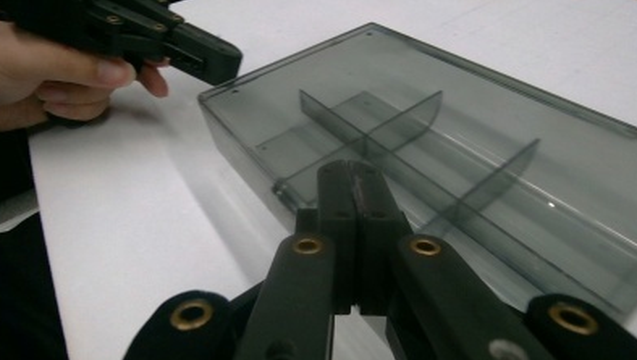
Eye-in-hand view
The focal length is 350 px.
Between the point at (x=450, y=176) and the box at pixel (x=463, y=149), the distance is 2.5 cm.
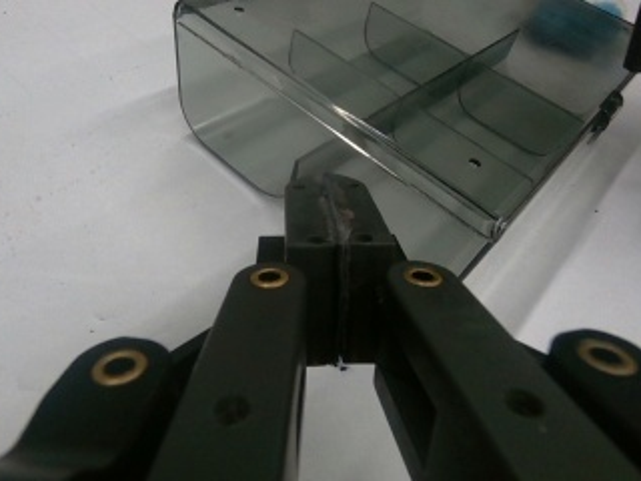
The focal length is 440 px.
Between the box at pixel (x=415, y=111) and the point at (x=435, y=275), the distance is 13.1 cm.
